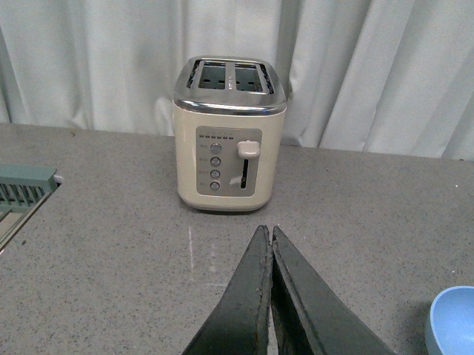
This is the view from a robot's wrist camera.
Operator: I need the width of the cream toaster near (226,103). In mm, please.
Robot: 141 millimetres
